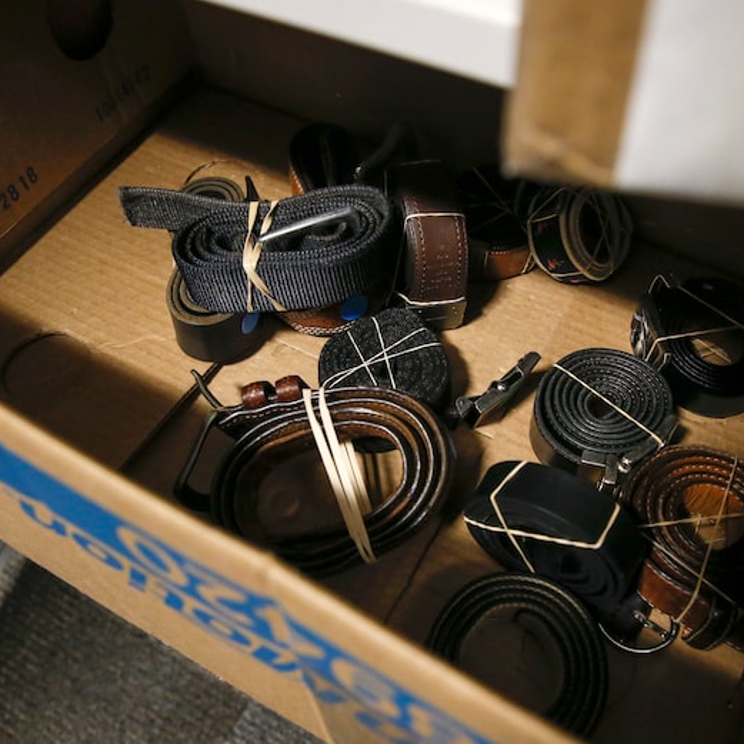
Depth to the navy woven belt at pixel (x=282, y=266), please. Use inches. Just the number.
19.5

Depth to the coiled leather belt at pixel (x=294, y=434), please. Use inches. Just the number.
19.3

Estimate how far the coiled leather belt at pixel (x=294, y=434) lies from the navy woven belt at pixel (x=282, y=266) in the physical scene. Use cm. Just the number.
8.1

